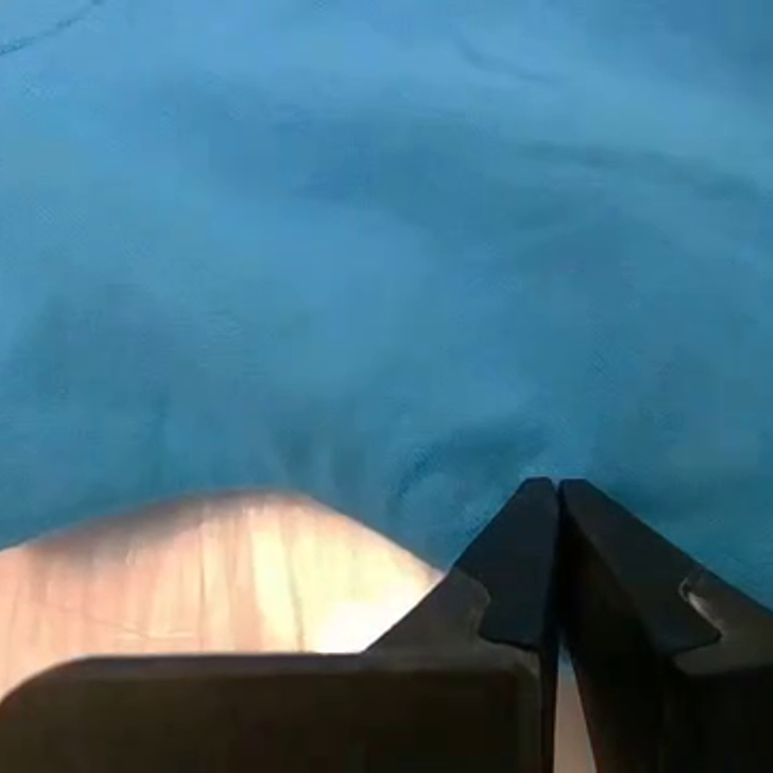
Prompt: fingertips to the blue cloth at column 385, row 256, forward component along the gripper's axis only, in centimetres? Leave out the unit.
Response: 3.4

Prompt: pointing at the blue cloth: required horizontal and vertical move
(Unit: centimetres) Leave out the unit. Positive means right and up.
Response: -3.0, 3.5

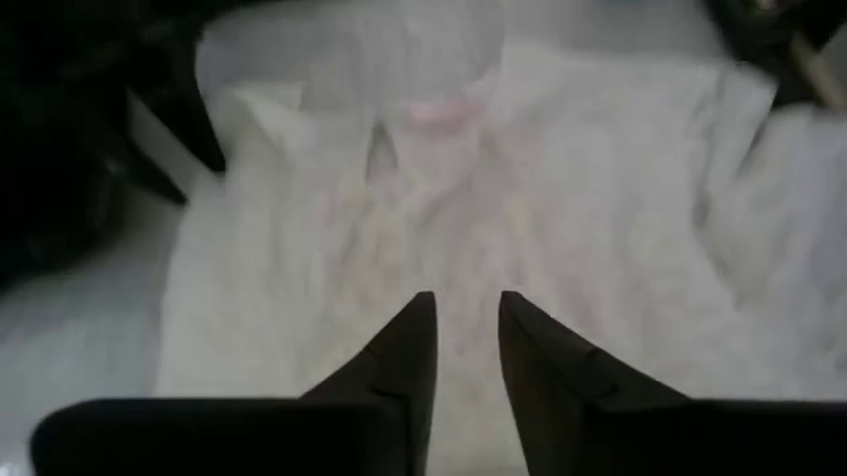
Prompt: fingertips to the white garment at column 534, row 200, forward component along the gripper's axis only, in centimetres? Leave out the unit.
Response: 12.5

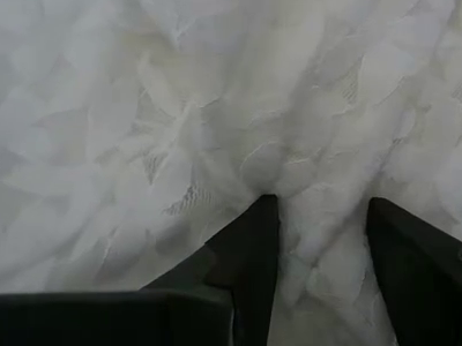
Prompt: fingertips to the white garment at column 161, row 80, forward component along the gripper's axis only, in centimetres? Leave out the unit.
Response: 1.9

